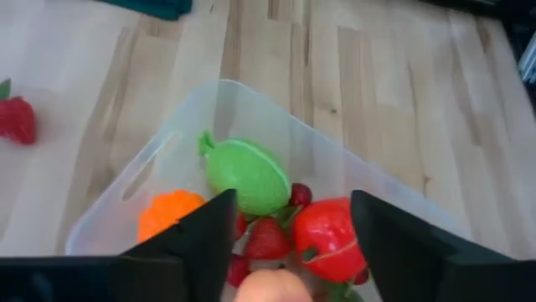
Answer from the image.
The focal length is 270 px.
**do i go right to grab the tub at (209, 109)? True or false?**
False.

